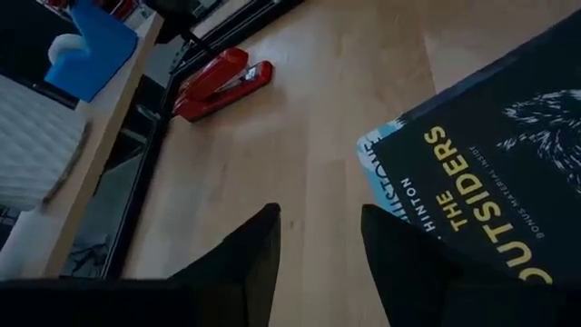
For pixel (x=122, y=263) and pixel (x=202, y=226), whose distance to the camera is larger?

pixel (x=122, y=263)

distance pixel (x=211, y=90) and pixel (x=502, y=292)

about 17.4 inches

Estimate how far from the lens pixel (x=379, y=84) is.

about 11.2 inches

